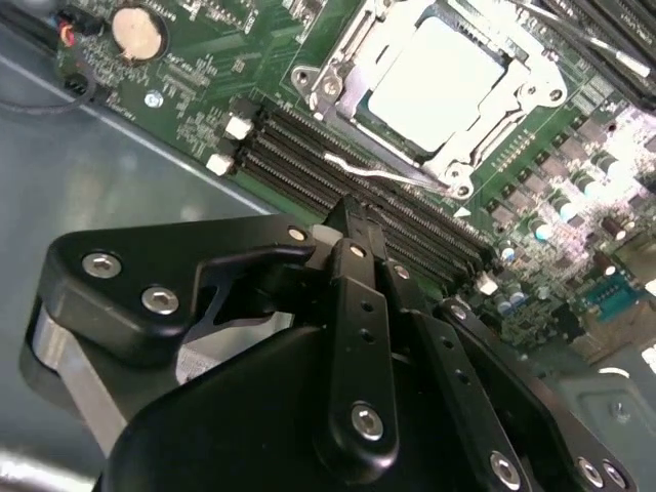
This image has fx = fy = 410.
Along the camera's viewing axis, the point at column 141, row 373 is 68 millimetres out.
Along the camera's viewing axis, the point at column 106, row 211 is 213 millimetres out.
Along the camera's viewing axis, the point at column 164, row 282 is 74 millimetres out.
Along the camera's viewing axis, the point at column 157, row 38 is 166 millimetres out.
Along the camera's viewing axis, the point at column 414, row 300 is 112 millimetres out.
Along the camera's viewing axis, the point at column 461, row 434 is 69 millimetres out.
